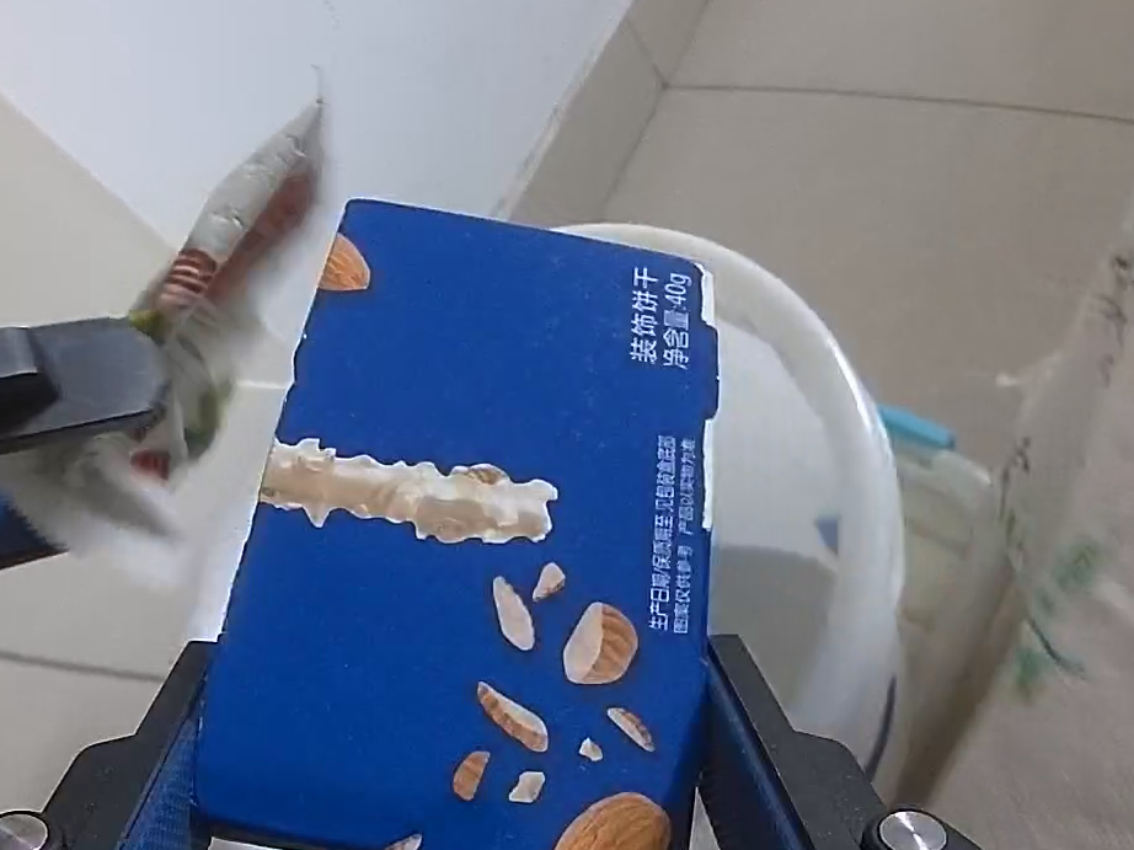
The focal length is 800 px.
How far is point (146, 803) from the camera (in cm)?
7.5
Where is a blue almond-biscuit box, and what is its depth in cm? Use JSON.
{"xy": [460, 667], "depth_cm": 9.8}
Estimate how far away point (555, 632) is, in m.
0.10
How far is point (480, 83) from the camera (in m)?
0.56
